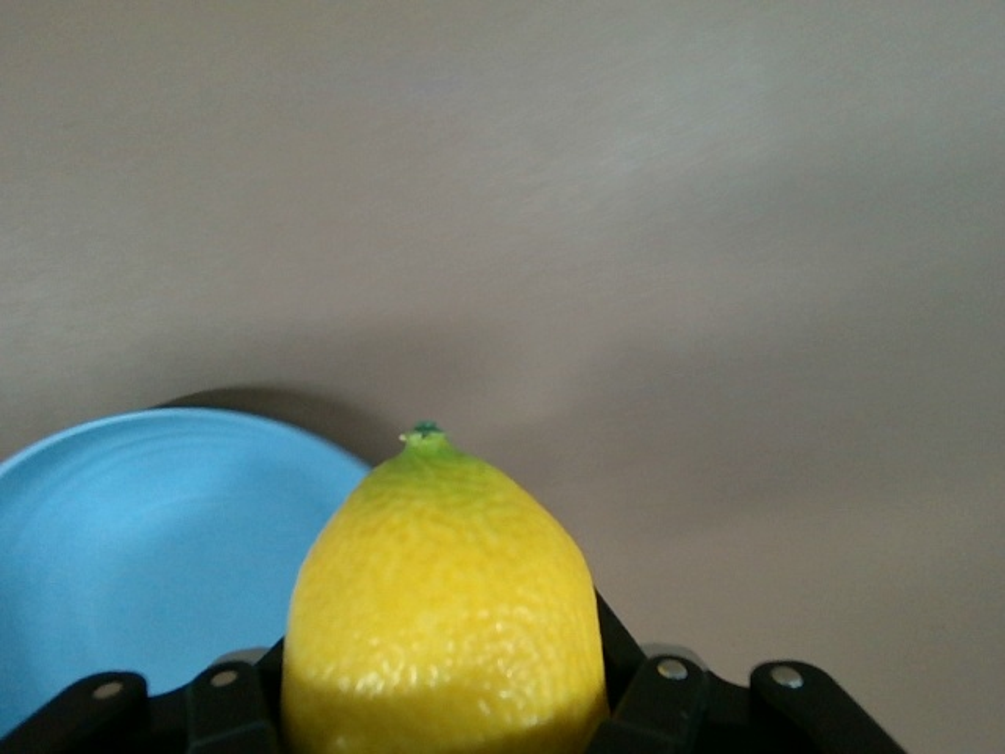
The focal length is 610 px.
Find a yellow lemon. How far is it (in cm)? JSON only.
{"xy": [446, 614], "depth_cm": 9.3}
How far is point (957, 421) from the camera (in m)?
0.269
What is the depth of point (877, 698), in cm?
29.1
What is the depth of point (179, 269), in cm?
22.2
